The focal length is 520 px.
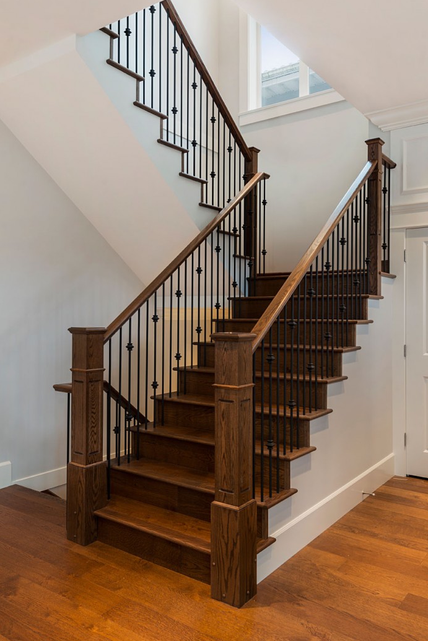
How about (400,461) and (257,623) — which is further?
(400,461)

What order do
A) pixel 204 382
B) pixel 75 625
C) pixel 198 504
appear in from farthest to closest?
pixel 204 382, pixel 198 504, pixel 75 625

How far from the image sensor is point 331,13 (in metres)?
2.67

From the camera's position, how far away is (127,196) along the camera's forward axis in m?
3.72

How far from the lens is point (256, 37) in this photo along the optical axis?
5.49m

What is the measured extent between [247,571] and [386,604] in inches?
23.6

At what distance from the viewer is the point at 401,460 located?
153 inches

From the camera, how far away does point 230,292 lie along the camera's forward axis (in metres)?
4.33

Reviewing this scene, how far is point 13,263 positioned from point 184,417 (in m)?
1.59

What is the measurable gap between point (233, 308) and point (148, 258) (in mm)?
798

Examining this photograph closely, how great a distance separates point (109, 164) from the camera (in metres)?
3.52

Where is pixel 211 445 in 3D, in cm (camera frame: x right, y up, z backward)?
(-1, -68, -282)

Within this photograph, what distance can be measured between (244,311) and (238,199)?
2.86 ft

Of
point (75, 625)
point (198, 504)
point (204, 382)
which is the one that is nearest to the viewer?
point (75, 625)

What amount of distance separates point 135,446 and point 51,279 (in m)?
1.46

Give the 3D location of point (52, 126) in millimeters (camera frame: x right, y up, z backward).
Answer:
(-1040, 1249, -3398)

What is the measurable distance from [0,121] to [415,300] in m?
3.16

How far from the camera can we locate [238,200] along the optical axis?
12.4ft

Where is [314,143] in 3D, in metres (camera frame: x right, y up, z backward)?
(0.92, 1.60, -4.78)

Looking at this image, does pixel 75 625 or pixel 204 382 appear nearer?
pixel 75 625

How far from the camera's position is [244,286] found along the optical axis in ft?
14.3

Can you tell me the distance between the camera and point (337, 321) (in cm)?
317

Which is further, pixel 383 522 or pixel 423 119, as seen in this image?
pixel 423 119
